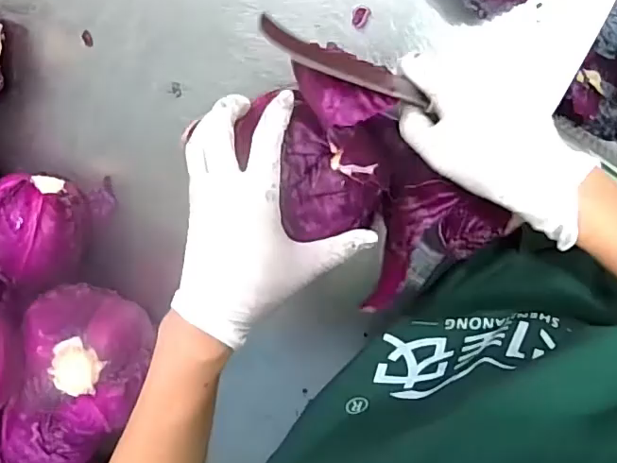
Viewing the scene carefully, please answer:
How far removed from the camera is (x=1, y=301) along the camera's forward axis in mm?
492

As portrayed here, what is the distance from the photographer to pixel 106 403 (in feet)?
1.459

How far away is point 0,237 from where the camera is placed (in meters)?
0.444

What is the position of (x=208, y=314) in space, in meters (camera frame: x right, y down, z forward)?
(-0.059, 0.050, 0.343)

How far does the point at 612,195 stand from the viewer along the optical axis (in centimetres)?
29.4

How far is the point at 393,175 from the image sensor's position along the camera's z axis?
38.4 centimetres

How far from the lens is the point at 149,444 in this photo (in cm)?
33.3

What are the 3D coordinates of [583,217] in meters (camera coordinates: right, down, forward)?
(0.152, -0.007, 0.294)

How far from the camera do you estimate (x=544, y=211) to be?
30.8 centimetres

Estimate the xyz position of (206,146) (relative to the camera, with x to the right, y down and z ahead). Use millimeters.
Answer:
(-63, -53, 355)

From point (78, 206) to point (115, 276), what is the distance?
0.261 ft

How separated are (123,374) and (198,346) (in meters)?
0.155

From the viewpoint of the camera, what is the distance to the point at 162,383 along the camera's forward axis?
1.118ft

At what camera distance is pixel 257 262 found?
1.128ft
